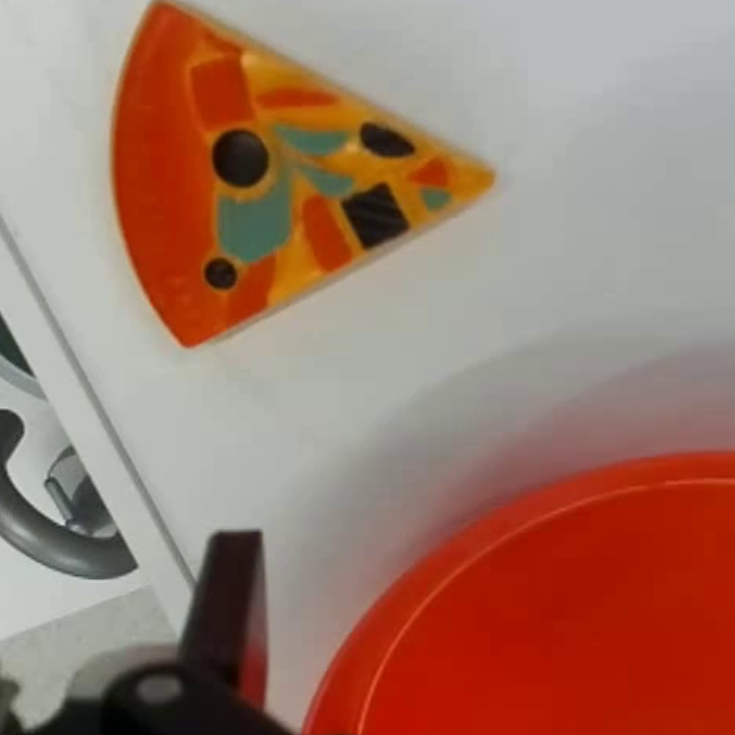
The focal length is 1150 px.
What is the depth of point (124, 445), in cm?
25.4
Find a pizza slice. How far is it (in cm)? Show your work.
Location: (266, 193)
Edges: (184, 346), (327, 82)
Size in pixels = sqrt((327 - 184)^2 + (346 - 82)^2) = 300 px
Actual size ≈ 6.0 cm
Depth = focal length * actual size / size in pixels = 1150 * 6.0 / 300 = 23.0 cm
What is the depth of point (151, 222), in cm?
22.9
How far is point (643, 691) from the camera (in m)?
0.26
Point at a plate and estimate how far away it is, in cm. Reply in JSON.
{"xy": [627, 633], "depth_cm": 25.5}
